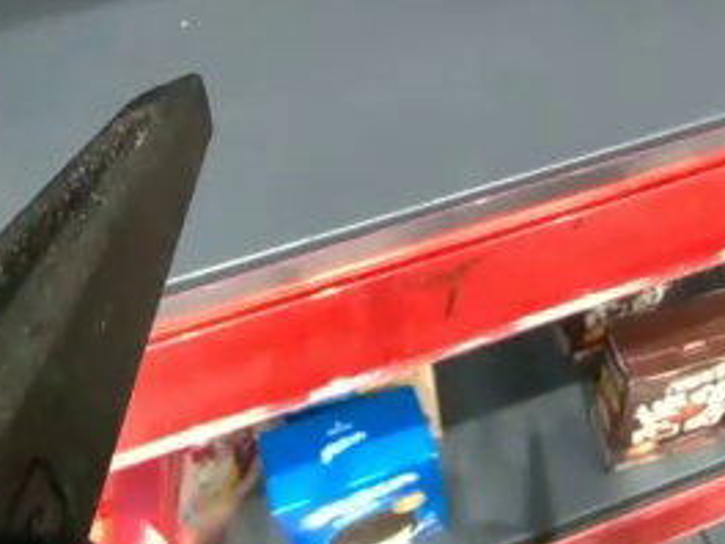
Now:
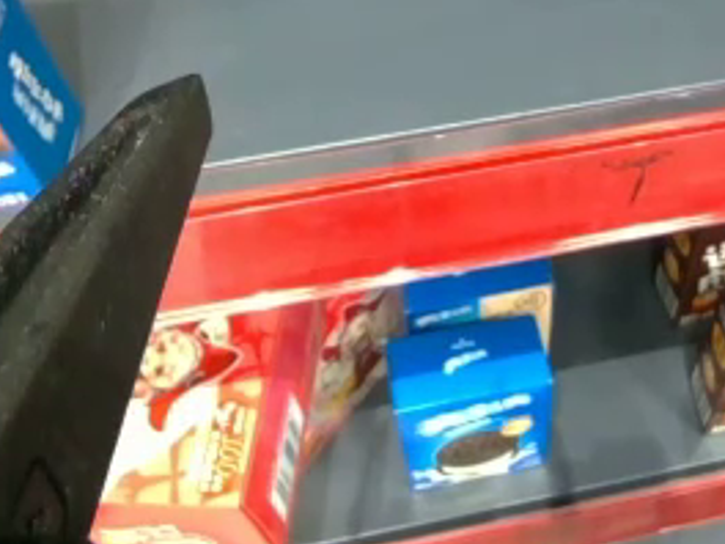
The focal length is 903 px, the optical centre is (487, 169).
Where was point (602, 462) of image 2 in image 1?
[511, 518]
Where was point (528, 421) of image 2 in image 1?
[420, 496]
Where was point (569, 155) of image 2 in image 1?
[365, 280]
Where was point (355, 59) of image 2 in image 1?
hidden
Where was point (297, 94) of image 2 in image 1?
hidden
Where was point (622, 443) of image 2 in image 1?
[525, 496]
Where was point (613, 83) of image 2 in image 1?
[410, 190]
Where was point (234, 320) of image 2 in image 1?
hidden
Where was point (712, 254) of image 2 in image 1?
hidden
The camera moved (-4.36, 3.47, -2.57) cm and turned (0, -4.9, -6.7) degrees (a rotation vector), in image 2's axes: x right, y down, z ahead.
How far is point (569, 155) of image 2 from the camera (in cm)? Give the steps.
In image 1: (365, 280)
Lens distortion: small
Corrected for the turn = (365, 280) rotated by (0, 4.9, 6.7) degrees = (431, 269)
Parallax in x = 431 - 569 = -138 px
Pixels from centre = 431 - 487 = -56 px
Depth = (focal length * move right - pixels from centre * move ahead) / parallax = (903 * (-4.36) - (-56) * (-2.57)) / (-138) = (-3937.08 - 143.92) / (-138) = -4081 / (-138) = 29.6 cm
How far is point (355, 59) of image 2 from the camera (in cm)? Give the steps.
In image 1: hidden, so can't triangulate
Depth by eye ~ 31.7 cm
